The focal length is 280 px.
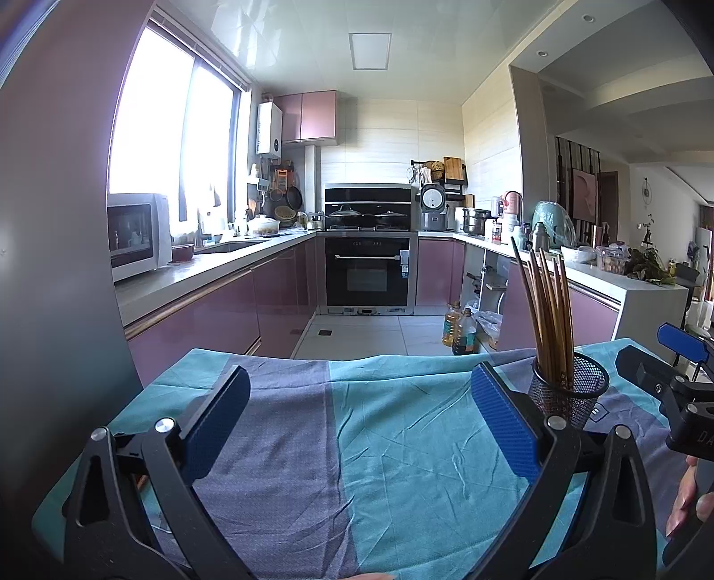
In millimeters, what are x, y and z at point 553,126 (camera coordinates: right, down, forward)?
(2311, -1945, 2252)

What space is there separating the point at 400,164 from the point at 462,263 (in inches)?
48.51

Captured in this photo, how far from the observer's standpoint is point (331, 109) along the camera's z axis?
7.331 feet

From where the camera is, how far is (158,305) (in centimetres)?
49.4

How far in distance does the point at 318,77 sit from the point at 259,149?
2.802ft

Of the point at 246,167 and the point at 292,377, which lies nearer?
the point at 292,377

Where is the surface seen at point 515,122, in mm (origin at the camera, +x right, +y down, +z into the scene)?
(1088, -1171, 1444)

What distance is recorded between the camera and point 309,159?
2547mm

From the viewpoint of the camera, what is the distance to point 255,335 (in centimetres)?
106.5

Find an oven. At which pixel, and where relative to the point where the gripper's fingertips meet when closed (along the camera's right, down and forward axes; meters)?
[367,272], offset (0.068, -0.178, 2.254)

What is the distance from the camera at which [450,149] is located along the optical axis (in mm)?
2534

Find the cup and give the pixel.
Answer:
(569, 391)

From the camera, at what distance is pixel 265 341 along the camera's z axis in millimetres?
1196

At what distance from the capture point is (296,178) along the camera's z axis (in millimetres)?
2625

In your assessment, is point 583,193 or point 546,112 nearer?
point 546,112

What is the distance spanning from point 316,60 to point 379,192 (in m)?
1.397

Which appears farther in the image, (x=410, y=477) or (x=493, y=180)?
(x=493, y=180)

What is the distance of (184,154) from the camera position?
1305 millimetres

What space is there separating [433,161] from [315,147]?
3.966ft
